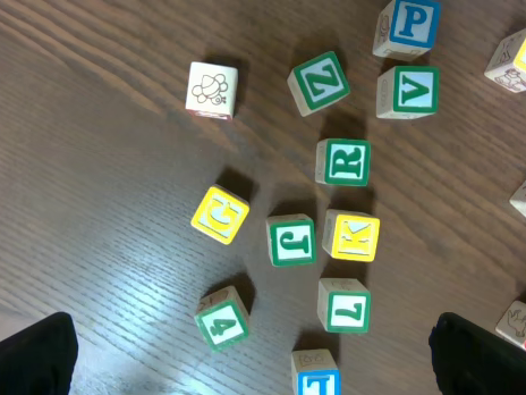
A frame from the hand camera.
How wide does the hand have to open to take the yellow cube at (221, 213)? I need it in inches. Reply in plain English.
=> About 1.2 inches.
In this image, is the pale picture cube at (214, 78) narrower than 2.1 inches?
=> yes
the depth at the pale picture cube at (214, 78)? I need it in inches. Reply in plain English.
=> It's about 9.3 inches away.
